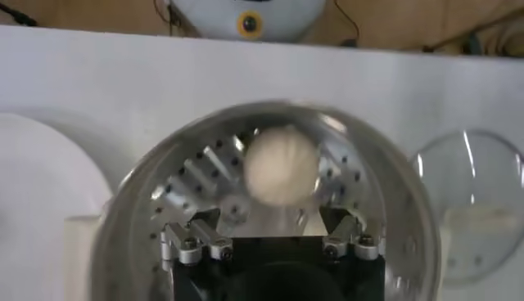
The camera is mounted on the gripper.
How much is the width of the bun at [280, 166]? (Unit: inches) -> approx. 2.8 in
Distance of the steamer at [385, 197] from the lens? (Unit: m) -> approx. 0.285 m
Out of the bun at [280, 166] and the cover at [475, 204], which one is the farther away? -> the cover
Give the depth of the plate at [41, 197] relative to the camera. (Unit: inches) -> approx. 15.3 in
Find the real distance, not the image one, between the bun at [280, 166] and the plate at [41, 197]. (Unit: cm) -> approx. 37.5 cm
